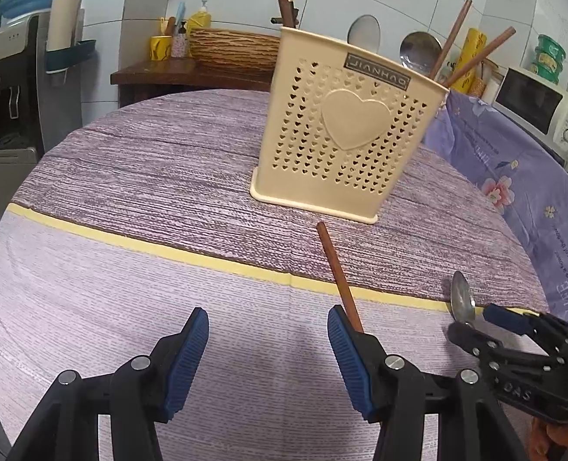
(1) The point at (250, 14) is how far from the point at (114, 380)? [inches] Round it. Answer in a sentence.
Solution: I'd say 49 inches.
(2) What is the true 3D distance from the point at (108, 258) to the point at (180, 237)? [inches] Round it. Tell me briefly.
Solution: Approximately 2 inches.
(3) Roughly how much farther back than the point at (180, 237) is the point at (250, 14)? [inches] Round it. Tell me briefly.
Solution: 26 inches.
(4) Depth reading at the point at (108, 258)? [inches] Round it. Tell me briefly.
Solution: Somewhere near 6 inches.
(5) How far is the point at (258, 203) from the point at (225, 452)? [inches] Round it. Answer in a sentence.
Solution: They're about 8 inches apart.
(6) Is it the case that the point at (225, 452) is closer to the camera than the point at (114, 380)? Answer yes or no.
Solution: No.
